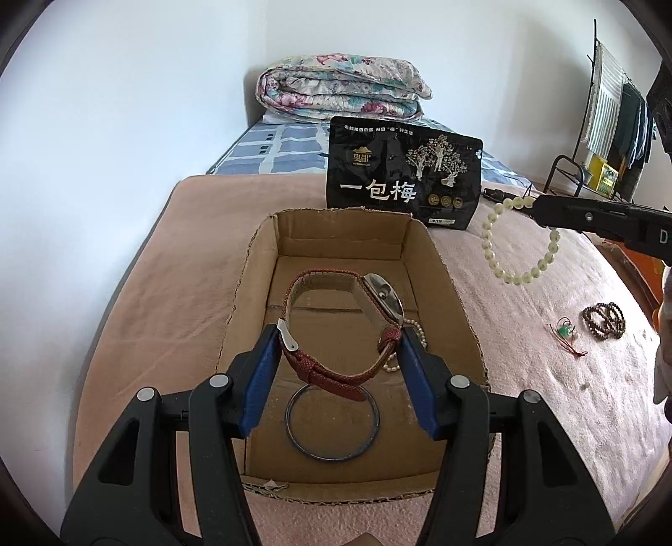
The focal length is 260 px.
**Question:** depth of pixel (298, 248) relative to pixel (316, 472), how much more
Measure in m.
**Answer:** about 0.163 m

